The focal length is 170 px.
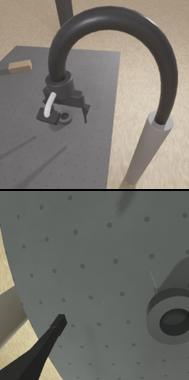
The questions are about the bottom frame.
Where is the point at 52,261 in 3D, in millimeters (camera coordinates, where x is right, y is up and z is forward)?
(-45, 24, 172)

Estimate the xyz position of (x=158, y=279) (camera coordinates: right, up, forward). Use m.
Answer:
(0.059, 0.006, 0.147)

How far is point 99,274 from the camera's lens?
0.533ft

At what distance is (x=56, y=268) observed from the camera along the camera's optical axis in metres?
0.174

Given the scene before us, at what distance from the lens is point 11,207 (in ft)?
0.541

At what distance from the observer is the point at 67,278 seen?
174 millimetres

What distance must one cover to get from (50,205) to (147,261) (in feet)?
0.361

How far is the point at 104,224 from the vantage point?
143 millimetres

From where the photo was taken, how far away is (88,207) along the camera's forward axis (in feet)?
0.464

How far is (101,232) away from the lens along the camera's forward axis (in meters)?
0.146

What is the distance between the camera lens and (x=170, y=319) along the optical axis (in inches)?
6.24

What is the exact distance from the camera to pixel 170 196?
0.382 ft

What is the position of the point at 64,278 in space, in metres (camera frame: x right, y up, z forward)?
(-0.032, 0.007, 0.175)
